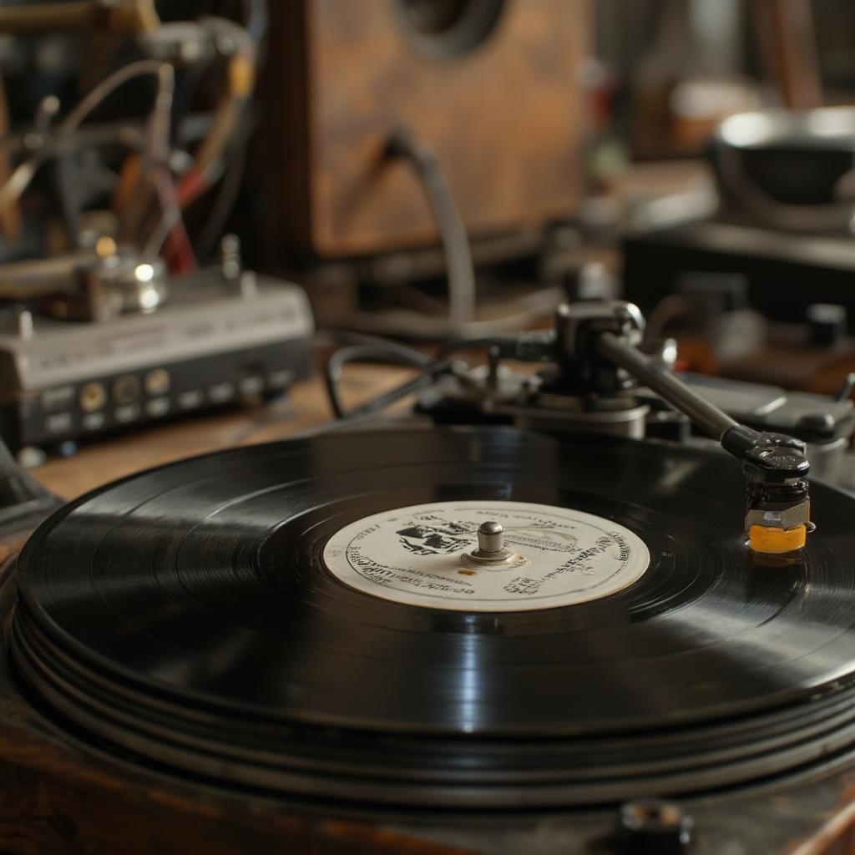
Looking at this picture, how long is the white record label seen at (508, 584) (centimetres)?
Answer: 10.5
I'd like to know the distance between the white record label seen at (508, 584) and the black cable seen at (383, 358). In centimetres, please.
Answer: 29.6
